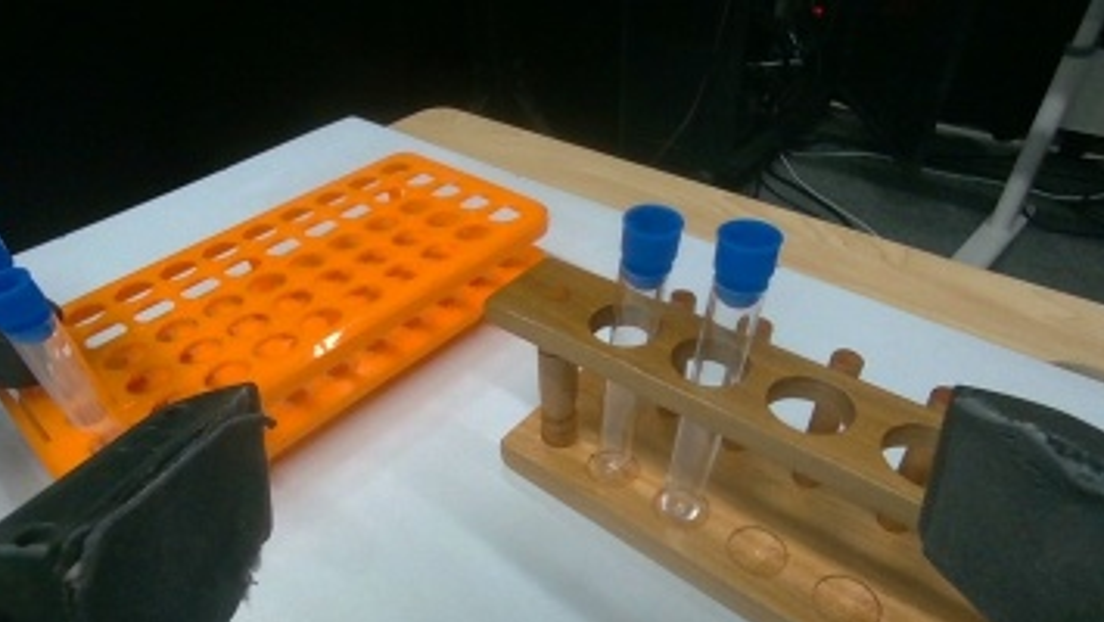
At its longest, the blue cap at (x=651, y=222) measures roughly 2.2cm.
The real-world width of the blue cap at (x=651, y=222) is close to 1.4cm.
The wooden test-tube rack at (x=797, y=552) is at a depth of 22.7cm.
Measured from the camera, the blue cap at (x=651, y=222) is 18.5cm away.
